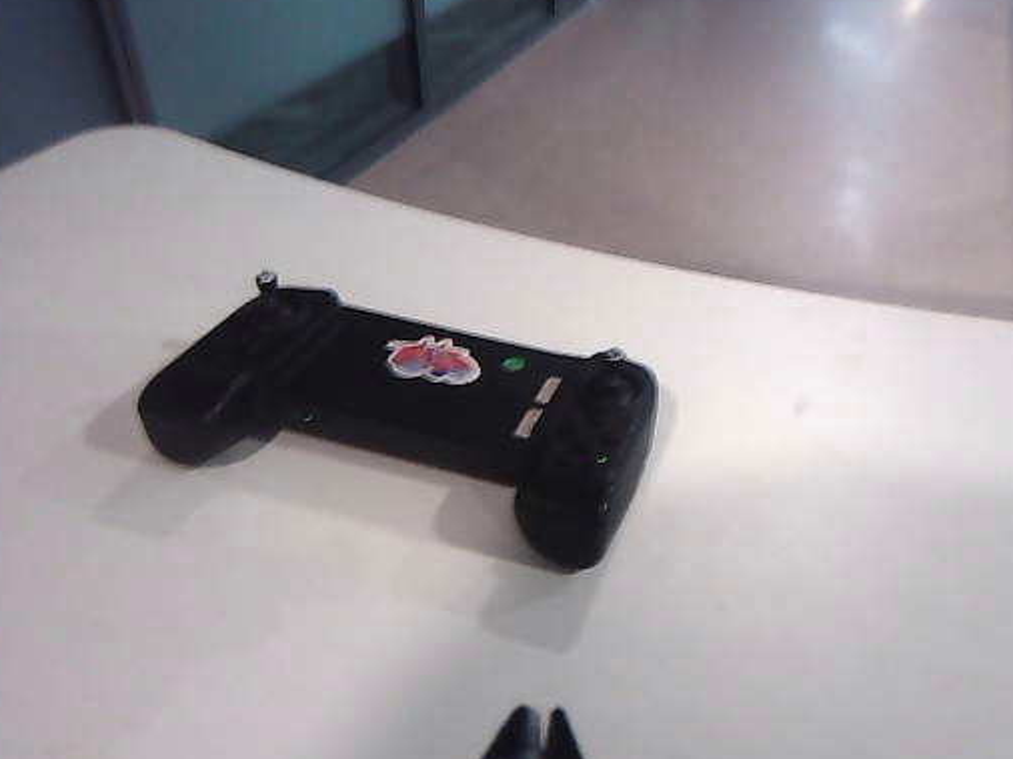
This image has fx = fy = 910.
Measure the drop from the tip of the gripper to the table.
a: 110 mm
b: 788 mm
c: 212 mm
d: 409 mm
c: 212 mm
